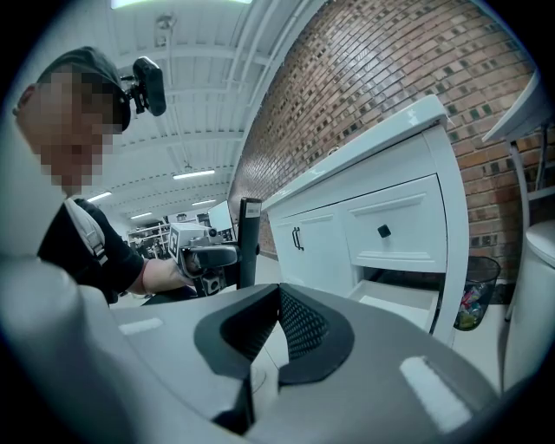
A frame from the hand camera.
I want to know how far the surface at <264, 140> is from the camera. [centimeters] 191
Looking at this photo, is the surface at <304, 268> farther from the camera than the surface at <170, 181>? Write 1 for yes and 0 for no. 0
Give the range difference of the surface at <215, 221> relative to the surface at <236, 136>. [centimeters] 144
